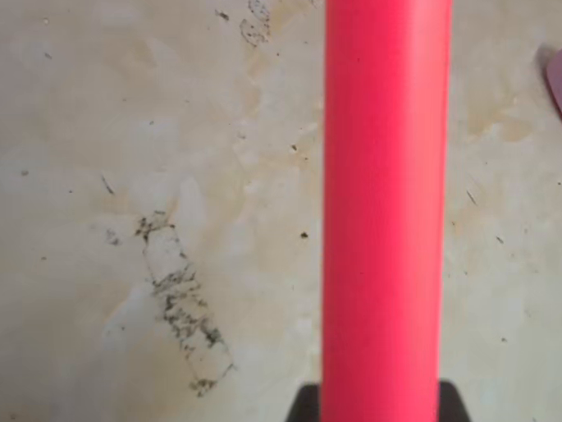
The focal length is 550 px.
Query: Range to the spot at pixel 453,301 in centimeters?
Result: Measured from the camera, the spot at pixel 453,301 is 22.2 cm away.
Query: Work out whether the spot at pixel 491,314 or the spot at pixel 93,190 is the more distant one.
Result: Between the spot at pixel 491,314 and the spot at pixel 93,190, the greater distance from the camera belongs to the spot at pixel 491,314.
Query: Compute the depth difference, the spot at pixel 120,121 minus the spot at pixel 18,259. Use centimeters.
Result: The distance from the camera to the spot at pixel 120,121 exceeds that to the spot at pixel 18,259 by 2.7 cm.
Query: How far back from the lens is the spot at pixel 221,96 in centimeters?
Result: Relative to the camera, the spot at pixel 221,96 sits at a depth of 22.5 cm.
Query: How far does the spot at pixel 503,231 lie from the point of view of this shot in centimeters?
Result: The camera's distance to the spot at pixel 503,231 comes out to 24.6 cm.
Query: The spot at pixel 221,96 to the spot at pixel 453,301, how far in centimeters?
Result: A straight line from the spot at pixel 221,96 to the spot at pixel 453,301 would be 12.0 cm long.
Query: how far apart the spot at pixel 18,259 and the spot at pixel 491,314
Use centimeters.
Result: The distance separating the spot at pixel 18,259 and the spot at pixel 491,314 is roughly 17.0 cm.
